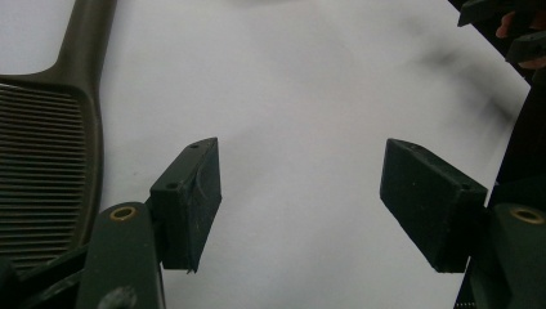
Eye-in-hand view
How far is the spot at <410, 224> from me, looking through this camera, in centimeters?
8.9 cm
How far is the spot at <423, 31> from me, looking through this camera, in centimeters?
37.5 cm
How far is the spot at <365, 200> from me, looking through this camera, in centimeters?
19.9 cm
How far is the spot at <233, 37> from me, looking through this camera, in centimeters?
21.2 cm
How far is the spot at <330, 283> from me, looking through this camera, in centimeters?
16.0 cm
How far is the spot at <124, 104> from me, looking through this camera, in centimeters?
15.2 cm
